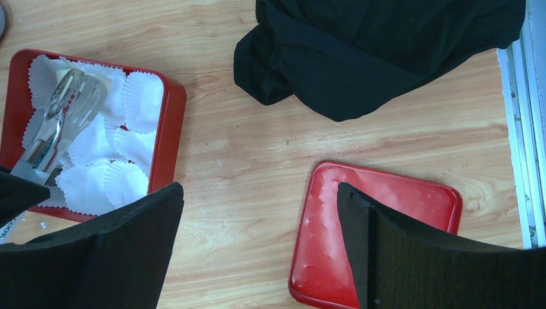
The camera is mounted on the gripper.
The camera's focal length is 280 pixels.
Roughly how far is the spot at x=100, y=208 from the spot at x=442, y=180 in the actual scene?
(A) 27.2 cm
(B) 68.1 cm
(C) 17.2 cm
(D) 43.0 cm
D
Based on this photo, what's the distance between the spot at x=485, y=198 and the spot at x=156, y=240?
(A) 177.7 cm
(B) 18.3 cm
(C) 83.2 cm
(D) 39.0 cm
D
Measure how far the spot at x=65, y=13 and the spot at x=144, y=244 are from each other.
(A) 65.5 cm
(B) 40.3 cm
B
